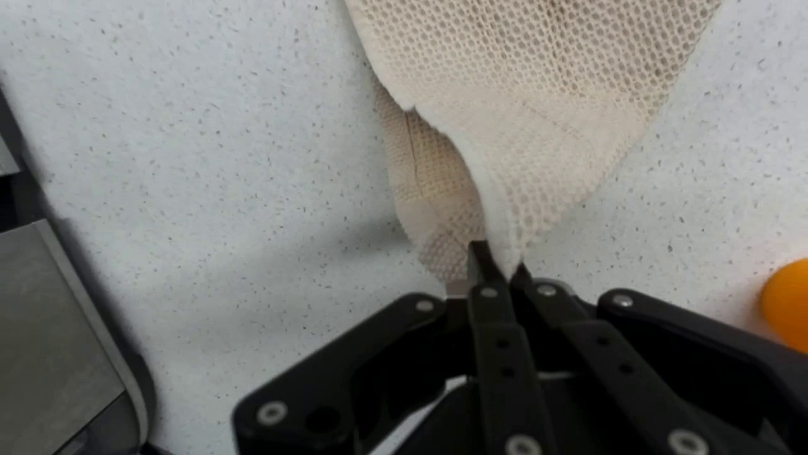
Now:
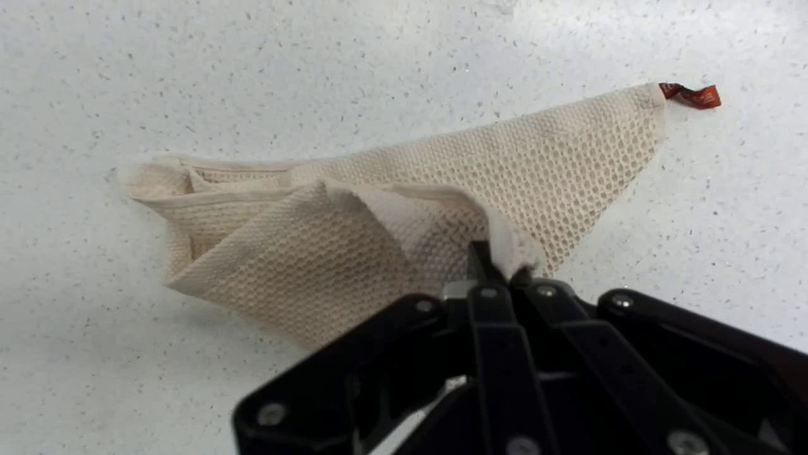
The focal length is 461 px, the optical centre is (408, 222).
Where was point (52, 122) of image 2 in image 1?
out of view
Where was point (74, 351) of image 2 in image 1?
[290, 82]
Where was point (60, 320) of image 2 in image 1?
[264, 46]
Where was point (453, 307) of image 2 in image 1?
on the gripper
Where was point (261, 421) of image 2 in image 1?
on the gripper
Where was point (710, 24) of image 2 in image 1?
out of view
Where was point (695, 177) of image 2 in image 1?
out of view
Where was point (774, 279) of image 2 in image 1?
out of view
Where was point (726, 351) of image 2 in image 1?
on the gripper
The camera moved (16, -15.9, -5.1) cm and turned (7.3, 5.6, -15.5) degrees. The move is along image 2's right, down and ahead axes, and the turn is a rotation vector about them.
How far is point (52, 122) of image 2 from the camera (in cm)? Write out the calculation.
Same point in image 1: out of view, so can't triangulate
Estimated depth ≈ 29.5 cm
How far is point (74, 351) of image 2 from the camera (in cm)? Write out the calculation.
Same point in image 1: (290, 82)
Lens distortion: small
Without the rotation = (290, 82) rotated by (-7.3, -5.6, 15.5) degrees = (280, 109)
Parallax in y = 109 − 351 = -242 px
Pixels from centre = 109 − 222 = -113 px
Depth = (focal length × move down − pixels from centre × move ahead) / parallax = (461 × (-15.9) − (-113) × (-5.1)) / (-242) = (-7329.9 − 576.3) / (-242) = -7906.2 / (-242) = 32.7 cm
